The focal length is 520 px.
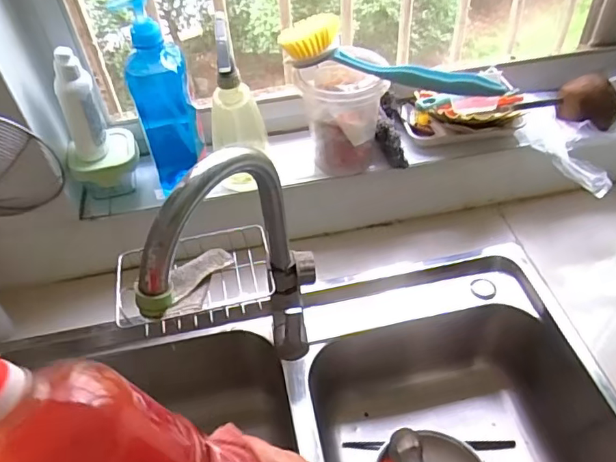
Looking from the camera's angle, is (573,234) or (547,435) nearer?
(547,435)

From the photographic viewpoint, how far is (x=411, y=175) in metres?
0.811

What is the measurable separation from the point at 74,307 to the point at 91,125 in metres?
0.277

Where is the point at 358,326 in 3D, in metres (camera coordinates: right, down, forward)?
(0.074, 0.139, 0.750)

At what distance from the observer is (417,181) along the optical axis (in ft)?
2.672

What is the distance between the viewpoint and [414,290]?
77.4cm

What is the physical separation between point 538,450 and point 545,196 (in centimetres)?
37.0

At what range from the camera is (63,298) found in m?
0.754

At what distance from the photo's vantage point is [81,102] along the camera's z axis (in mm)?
642

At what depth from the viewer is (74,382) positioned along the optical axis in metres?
0.293

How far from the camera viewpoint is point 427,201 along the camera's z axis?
0.830 meters

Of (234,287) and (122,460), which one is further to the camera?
(234,287)

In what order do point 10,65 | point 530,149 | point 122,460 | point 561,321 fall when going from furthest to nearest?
1. point 530,149
2. point 561,321
3. point 10,65
4. point 122,460

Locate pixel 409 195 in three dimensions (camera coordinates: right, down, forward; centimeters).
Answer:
(16.3, -5.7, 82.4)

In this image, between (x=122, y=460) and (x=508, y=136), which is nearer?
(x=122, y=460)

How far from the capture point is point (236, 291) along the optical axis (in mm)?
635

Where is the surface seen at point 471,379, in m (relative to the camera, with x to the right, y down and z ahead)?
(0.256, 0.232, 0.804)

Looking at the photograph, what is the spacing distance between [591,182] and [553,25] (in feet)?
1.730

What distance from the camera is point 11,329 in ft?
2.378

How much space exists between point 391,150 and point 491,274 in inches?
9.32

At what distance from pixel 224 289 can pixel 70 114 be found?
29.5cm

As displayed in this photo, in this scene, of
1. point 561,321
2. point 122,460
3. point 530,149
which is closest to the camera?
point 122,460

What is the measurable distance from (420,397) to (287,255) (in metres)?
0.393
